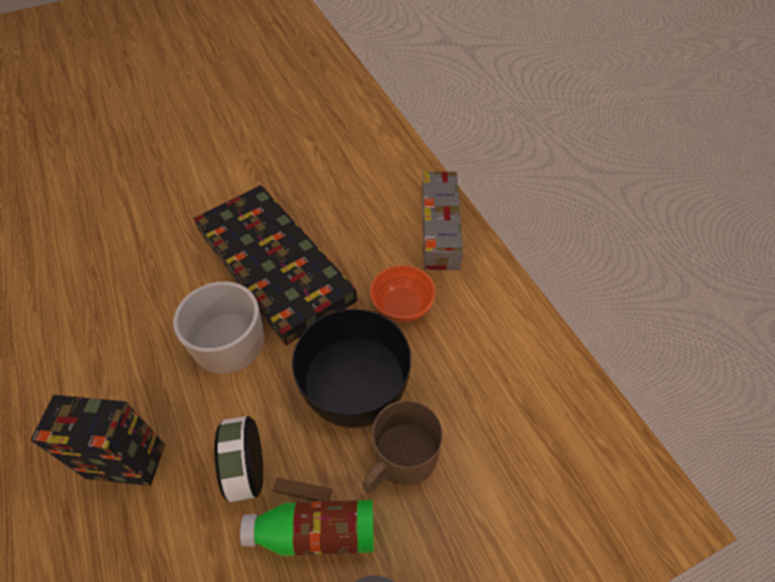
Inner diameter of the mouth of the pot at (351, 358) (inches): 5.3
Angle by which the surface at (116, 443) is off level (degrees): 89
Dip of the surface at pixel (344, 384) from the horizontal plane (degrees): 0
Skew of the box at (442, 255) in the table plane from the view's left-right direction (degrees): 89
